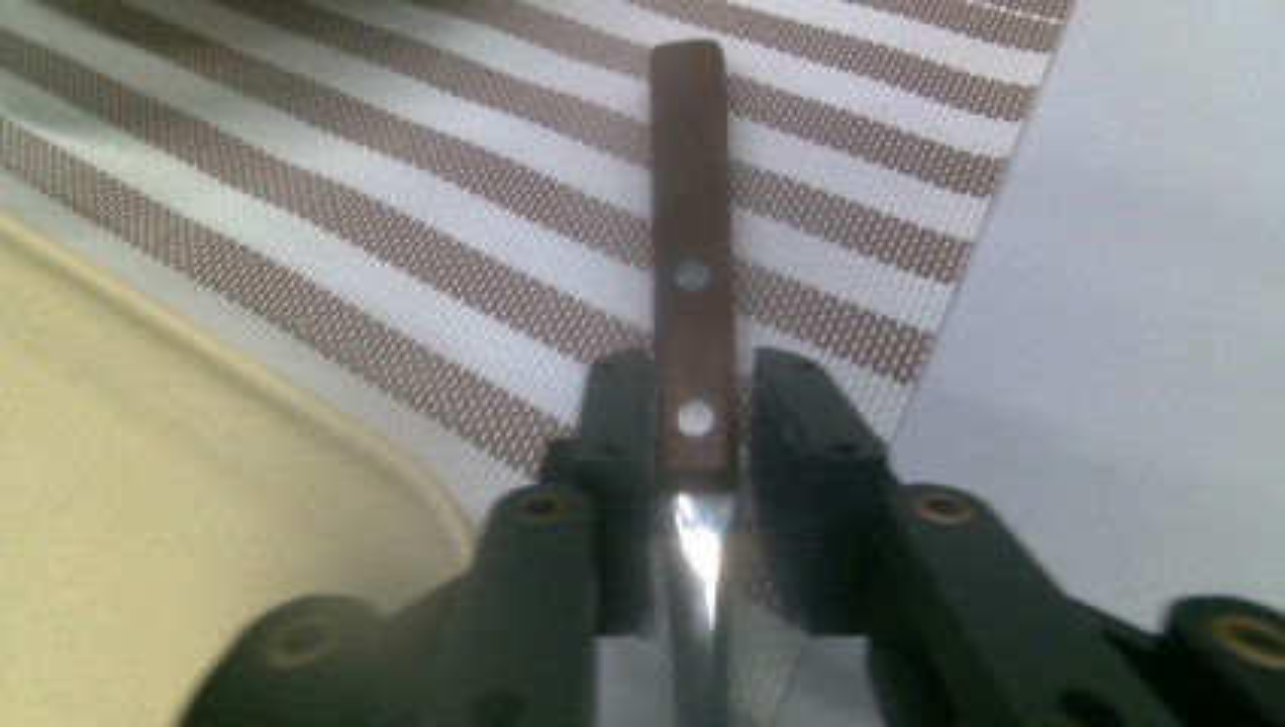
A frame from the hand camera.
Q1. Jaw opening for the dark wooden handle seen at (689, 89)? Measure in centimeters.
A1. 1.1 centimeters.

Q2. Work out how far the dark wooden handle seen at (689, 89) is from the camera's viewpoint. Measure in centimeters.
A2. 11.3 centimeters.

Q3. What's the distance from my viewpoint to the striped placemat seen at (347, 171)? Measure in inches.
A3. 5.7 inches.

